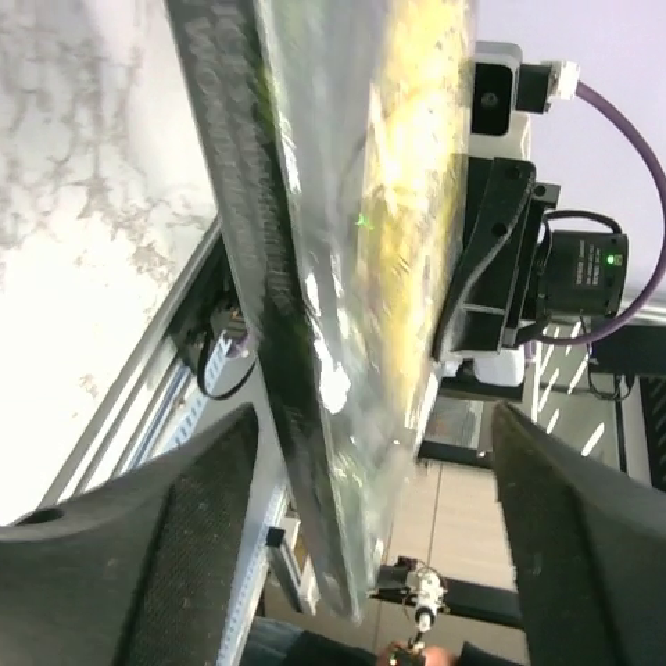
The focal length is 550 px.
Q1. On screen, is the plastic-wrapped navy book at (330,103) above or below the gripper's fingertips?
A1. above

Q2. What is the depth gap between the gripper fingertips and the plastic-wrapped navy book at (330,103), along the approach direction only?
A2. ~0.5 inches

